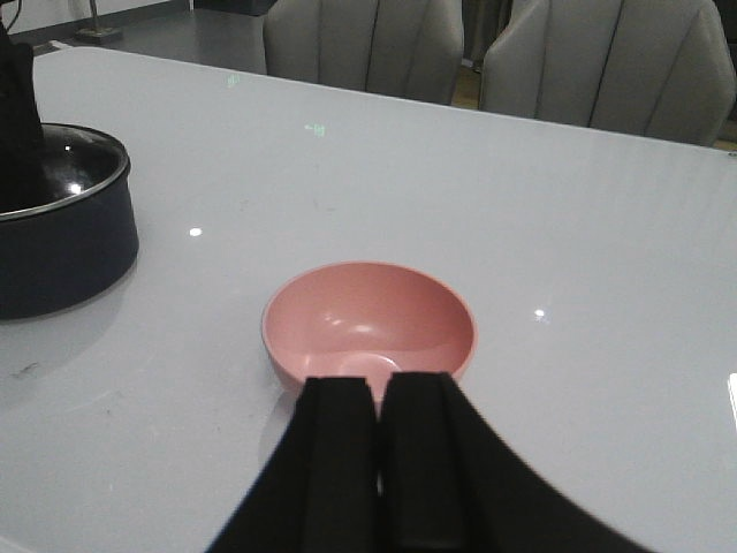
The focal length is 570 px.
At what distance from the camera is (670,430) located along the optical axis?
14.45 inches

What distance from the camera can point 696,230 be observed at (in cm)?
59.4

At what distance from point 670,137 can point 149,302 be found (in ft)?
3.454

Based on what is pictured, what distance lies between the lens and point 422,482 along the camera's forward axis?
0.084 metres

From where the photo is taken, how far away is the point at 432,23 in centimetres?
124.4

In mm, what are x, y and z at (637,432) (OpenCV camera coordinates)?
(173, 108, 365)

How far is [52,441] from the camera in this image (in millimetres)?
336

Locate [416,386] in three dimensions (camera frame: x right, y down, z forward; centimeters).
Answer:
(1.0, 2.4, 10.8)

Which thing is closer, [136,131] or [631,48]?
[136,131]

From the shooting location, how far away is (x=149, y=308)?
17.36 inches

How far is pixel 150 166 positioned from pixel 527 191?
0.432m

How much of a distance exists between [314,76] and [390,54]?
0.192 m

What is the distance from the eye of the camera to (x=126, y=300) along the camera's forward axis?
1.467 ft

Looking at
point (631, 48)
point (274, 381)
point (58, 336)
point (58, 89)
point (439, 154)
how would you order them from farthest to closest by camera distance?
point (631, 48), point (58, 89), point (439, 154), point (58, 336), point (274, 381)

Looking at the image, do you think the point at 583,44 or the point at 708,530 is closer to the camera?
the point at 708,530

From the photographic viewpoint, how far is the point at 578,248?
1.813 feet

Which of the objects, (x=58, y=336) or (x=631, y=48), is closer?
(x=58, y=336)

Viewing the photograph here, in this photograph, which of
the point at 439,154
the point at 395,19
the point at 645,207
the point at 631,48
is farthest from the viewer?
the point at 395,19

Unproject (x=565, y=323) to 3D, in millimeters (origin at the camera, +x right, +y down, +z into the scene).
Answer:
(160, 48, 454)

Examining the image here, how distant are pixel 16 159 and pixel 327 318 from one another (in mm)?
258

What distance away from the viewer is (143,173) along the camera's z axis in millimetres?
635

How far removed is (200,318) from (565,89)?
1.039 metres

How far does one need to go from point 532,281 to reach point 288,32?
1039mm
